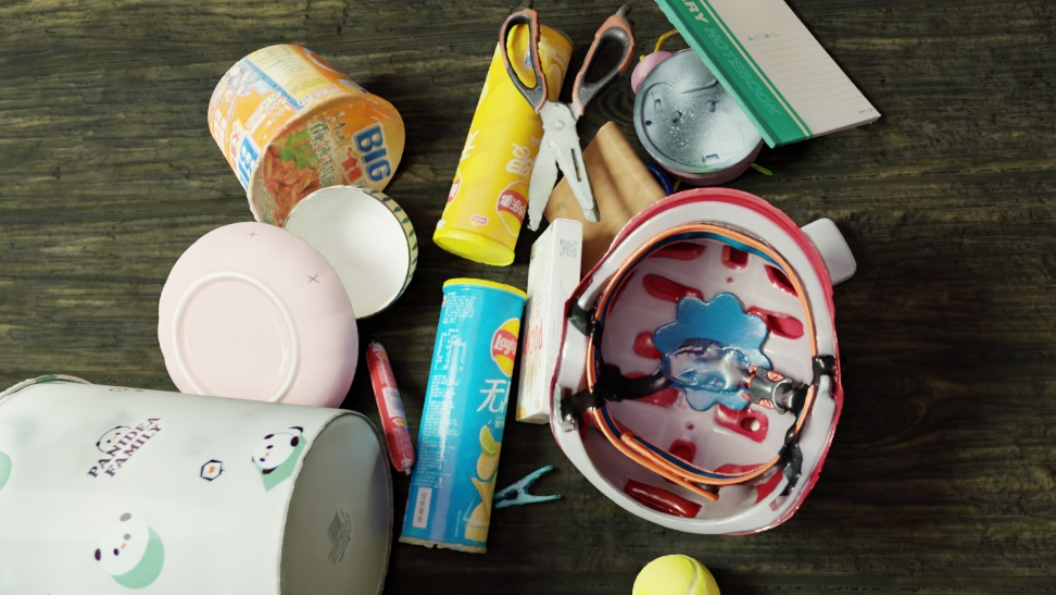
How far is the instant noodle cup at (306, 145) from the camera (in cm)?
89.0
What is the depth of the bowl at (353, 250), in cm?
87.1
